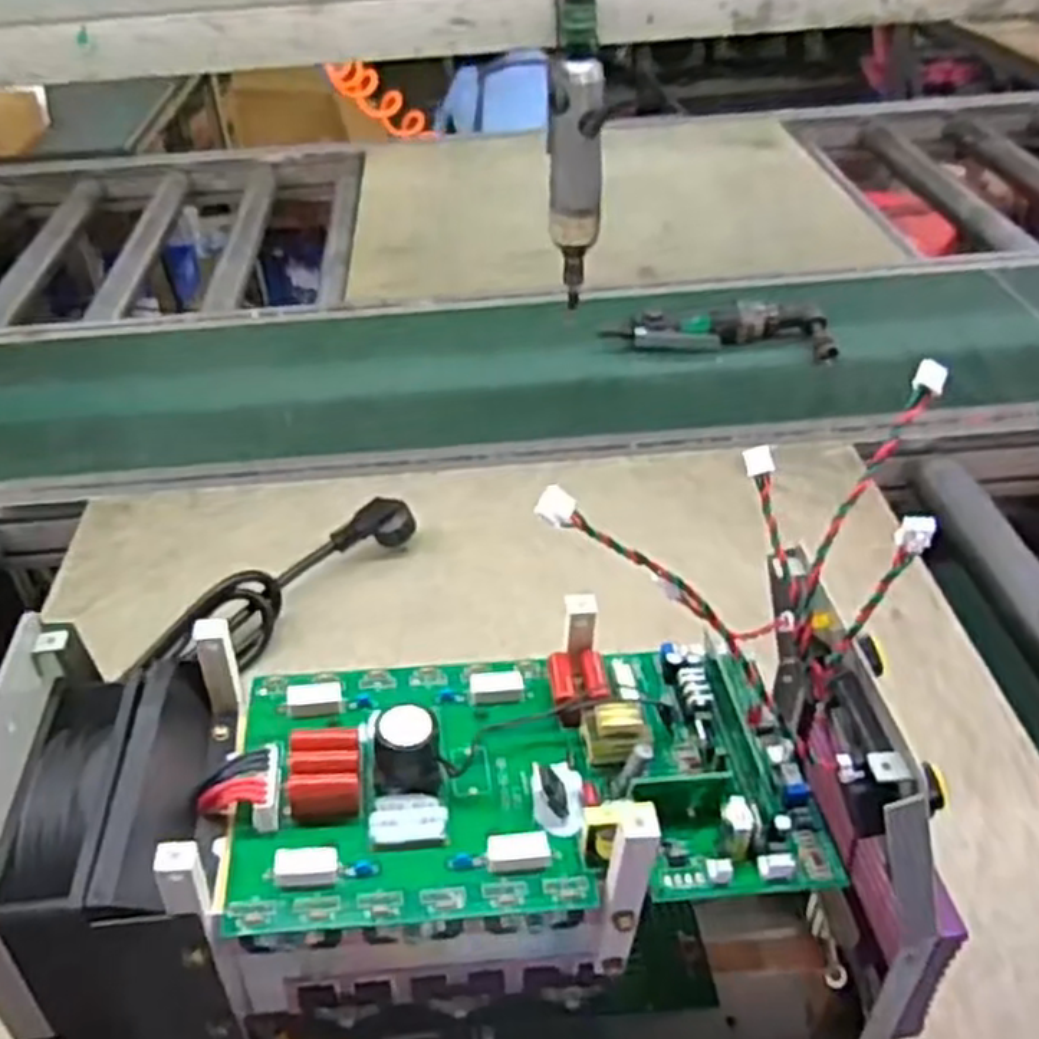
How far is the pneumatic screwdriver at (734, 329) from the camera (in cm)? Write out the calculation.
Opposite edges: (604, 332), (835, 342)
Actual span parallel to the image plane ≈ 25.2 cm
Apparent span = √((835 - 604)² + (342 - 332)²) = 231 px
Focal length ≈ 970 px
Depth = focal length · actual span / apparent span = 970 · 25.2 / 231 = 105.8 cm
